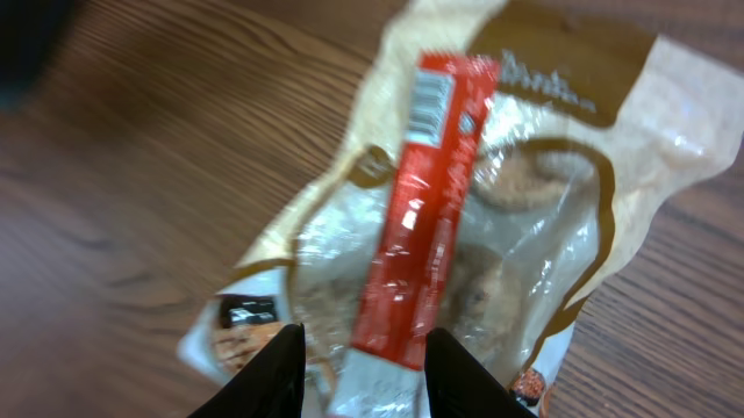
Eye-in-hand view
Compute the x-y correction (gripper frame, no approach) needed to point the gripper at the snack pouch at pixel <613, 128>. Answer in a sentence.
The in-plane displacement from the gripper axis to the snack pouch at pixel <613, 128> amounts to 9.2cm to the right and 4.0cm up.
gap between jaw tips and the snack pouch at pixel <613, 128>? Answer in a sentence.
From the fingertips, the distance to the snack pouch at pixel <613, 128> comes to 12.2cm.
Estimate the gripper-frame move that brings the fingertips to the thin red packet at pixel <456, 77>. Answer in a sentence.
In the end effector's frame, the offset from the fingertips to the thin red packet at pixel <456, 77> is 3.5cm to the right, 5.6cm up and 9.1cm forward.
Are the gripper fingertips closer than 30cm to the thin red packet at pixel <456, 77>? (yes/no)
Yes.
